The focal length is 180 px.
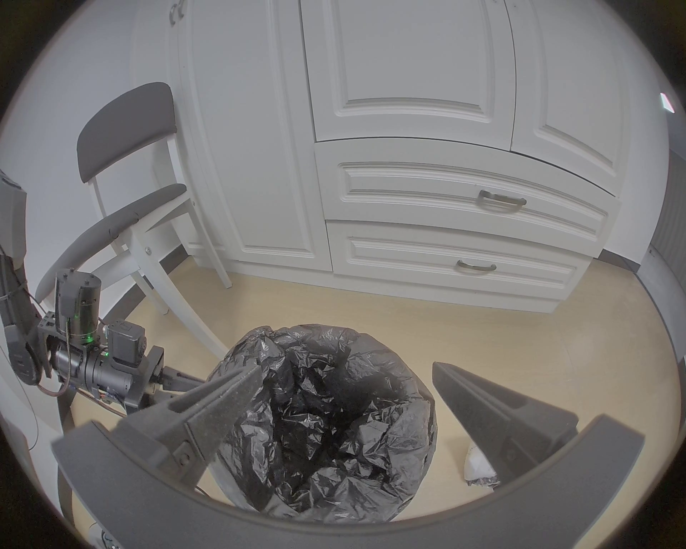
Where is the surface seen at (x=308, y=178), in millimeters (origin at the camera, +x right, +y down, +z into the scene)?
(-83, -226, 402)

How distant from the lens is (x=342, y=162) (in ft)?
1.149

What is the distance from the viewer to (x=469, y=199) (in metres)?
0.322

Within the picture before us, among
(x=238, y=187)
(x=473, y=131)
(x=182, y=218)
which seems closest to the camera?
(x=473, y=131)

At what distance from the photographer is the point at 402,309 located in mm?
549

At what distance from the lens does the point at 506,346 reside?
399 millimetres

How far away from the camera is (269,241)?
568 millimetres

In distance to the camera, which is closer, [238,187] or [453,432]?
[453,432]

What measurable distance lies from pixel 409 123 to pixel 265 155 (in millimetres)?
333

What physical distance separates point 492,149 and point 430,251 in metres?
0.268

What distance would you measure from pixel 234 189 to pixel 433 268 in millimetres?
613

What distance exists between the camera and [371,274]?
540mm

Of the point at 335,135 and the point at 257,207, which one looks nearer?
the point at 335,135

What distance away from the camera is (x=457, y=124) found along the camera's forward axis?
0.248m

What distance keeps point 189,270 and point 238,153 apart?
2.530 feet

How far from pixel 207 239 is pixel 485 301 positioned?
948 millimetres

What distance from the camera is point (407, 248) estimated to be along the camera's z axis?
0.456 m

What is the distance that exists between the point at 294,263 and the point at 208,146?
0.453m

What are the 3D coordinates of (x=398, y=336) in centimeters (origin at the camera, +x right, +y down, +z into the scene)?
(14.9, 16.8, 48.0)

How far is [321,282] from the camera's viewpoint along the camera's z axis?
63.8 centimetres

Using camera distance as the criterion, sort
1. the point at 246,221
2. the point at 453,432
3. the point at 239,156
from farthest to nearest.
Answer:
the point at 246,221, the point at 239,156, the point at 453,432

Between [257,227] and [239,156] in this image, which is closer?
[239,156]

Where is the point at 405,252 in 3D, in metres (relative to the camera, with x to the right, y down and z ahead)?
(0.160, -0.057, 0.462)
